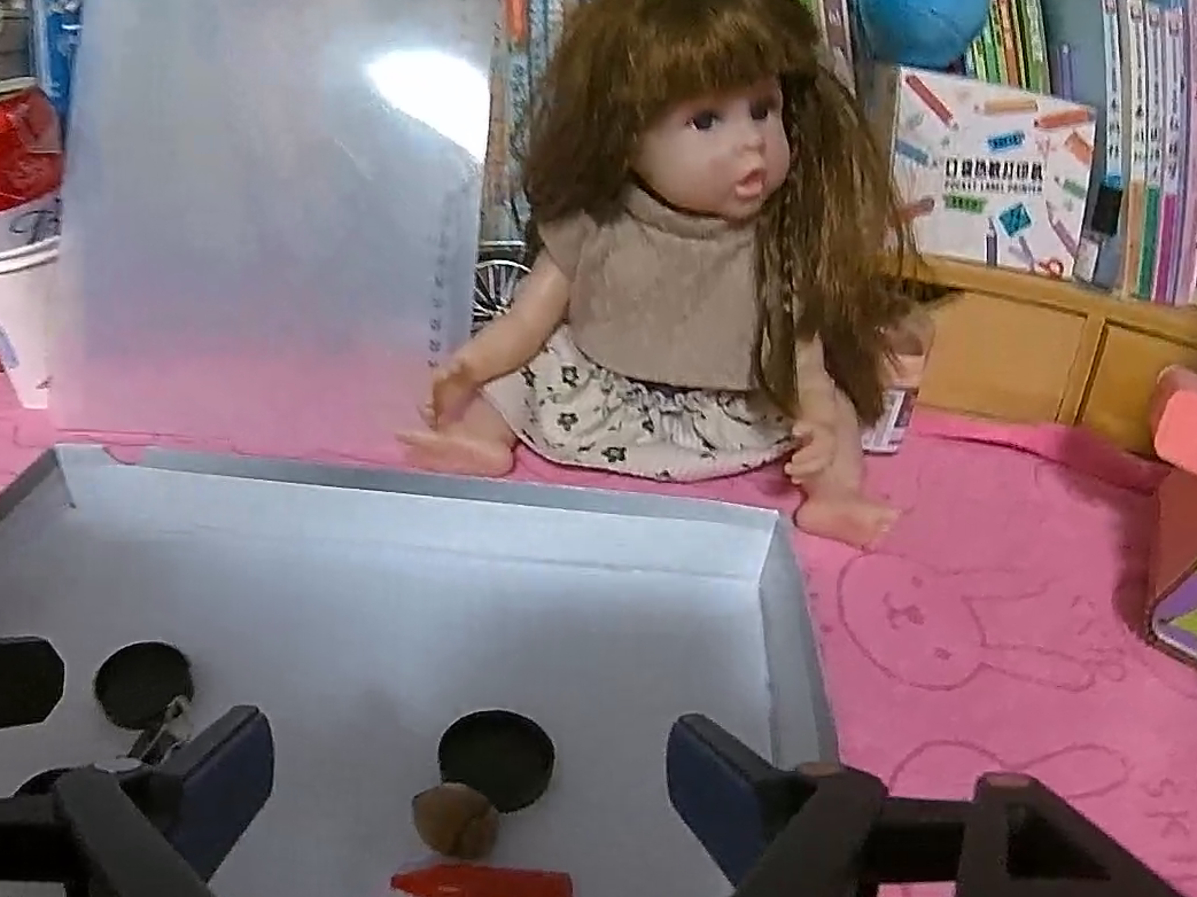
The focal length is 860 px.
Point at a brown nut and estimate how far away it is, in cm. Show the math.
Location: (452, 819)
Endpoints: (413, 812), (498, 829)
Apparent size = sqrt((498 - 413)^2 + (829 - 812)^2) = 87 px
Real size: about 2.2 cm
Distance = focal length * real size / apparent size = 860 * 2.2 / 87 = 21.7 cm
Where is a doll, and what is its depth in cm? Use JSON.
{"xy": [707, 306], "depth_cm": 34.6}
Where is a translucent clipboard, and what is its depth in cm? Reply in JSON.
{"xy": [287, 43], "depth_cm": 37.2}
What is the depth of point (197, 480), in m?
0.33
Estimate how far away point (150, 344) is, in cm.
40.5
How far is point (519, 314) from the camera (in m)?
0.38
